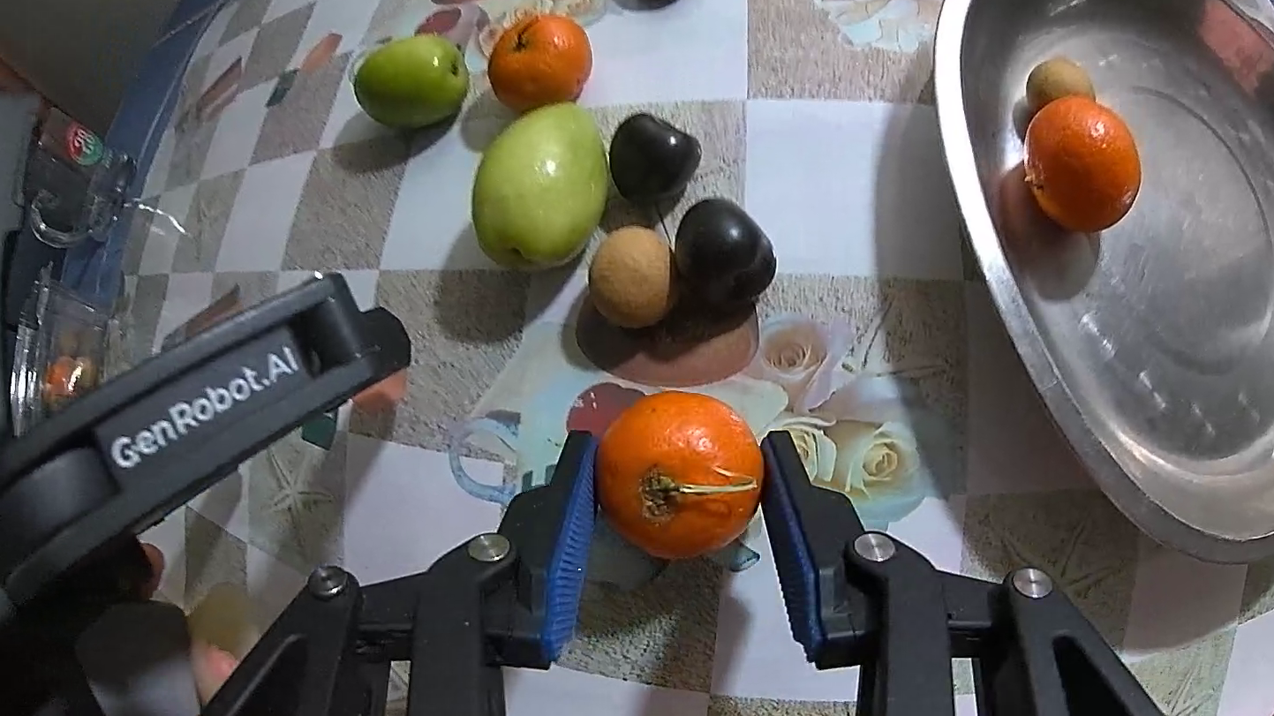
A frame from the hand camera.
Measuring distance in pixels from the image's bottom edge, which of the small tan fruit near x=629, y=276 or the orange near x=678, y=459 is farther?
The small tan fruit
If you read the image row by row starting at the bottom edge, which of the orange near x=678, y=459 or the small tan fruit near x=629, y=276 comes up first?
The orange
